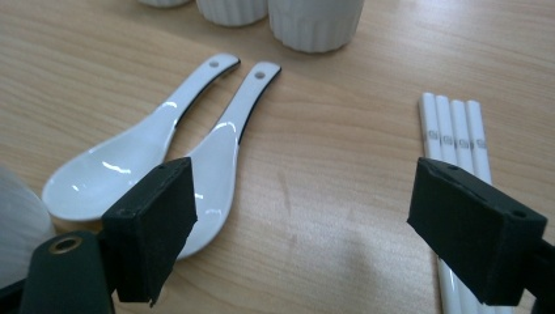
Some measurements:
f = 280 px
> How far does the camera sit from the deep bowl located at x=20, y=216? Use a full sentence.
By my estimate, the deep bowl located at x=20, y=216 is 9.5 centimeters from the camera.
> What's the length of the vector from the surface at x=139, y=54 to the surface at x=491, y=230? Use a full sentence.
Taking depth into account, the surface at x=139, y=54 and the surface at x=491, y=230 are 22.0 centimeters apart.
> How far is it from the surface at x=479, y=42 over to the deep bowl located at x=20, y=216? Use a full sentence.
The vector from the surface at x=479, y=42 to the deep bowl located at x=20, y=216 has a length of 26.9 centimeters.
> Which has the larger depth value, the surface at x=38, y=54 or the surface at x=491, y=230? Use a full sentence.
Depth comparison of the surface at x=38, y=54 and the surface at x=491, y=230: the farther is the surface at x=38, y=54.
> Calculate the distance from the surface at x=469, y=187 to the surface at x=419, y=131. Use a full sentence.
The surface at x=469, y=187 and the surface at x=419, y=131 sit about 9.7 centimeters from each other.
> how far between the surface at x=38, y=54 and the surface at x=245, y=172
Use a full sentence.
The surface at x=38, y=54 and the surface at x=245, y=172 sit about 18.4 centimeters from each other.
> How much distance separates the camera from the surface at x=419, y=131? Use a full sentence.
From the viewpoint of this photo, the surface at x=419, y=131 is 16.3 centimeters away.
